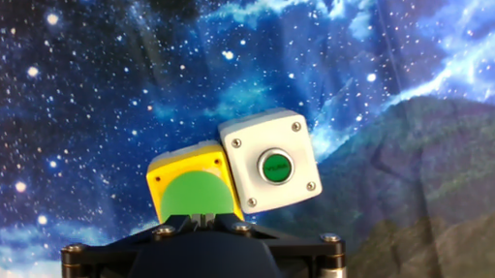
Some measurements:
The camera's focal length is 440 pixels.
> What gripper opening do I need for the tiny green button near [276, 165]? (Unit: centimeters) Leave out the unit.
2.3
